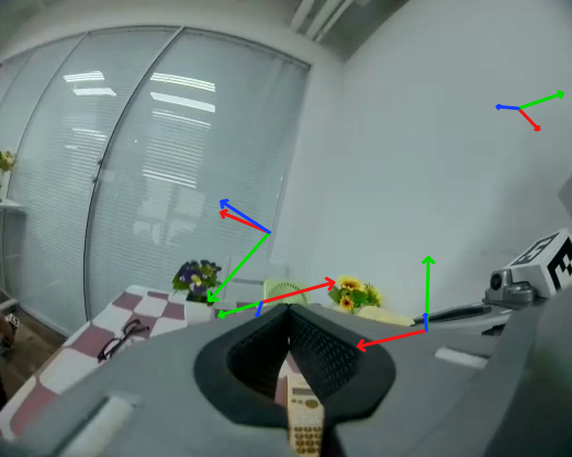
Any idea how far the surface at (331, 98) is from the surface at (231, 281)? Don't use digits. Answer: One hundred forty-three centimetres.
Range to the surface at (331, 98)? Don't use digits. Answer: One hundred four centimetres.
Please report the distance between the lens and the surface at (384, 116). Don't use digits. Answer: Sixty-three centimetres.
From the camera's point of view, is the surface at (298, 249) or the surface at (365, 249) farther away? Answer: The surface at (298, 249).
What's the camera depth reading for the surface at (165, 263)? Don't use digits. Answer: Seventy-four centimetres.
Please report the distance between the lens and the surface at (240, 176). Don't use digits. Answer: Eighty-seven centimetres.
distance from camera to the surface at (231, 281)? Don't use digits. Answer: Eighty centimetres.
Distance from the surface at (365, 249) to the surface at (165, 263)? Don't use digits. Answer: Ninety-six centimetres.
